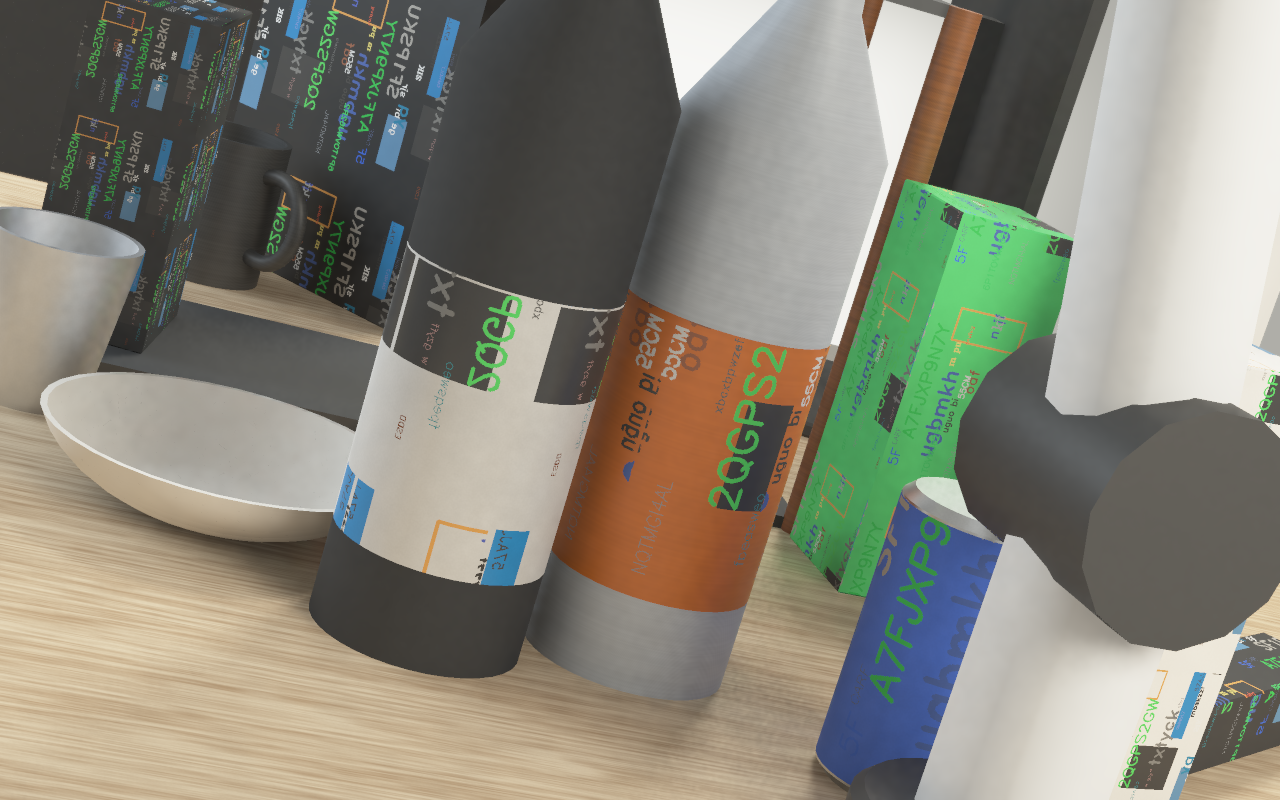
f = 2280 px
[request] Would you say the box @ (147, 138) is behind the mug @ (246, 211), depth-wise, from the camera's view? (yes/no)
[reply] No
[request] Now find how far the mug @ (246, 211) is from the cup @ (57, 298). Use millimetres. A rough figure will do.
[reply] 349 millimetres
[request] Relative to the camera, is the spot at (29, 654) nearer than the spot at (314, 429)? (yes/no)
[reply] Yes
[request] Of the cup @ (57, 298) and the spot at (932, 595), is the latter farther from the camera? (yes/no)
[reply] No
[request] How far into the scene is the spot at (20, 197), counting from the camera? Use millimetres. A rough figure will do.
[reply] 1458 millimetres
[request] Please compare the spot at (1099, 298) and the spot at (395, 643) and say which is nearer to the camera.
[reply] The spot at (1099, 298)
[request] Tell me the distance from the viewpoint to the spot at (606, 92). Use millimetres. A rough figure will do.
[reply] 837 millimetres
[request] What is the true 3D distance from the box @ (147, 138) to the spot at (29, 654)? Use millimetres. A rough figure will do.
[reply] 410 millimetres
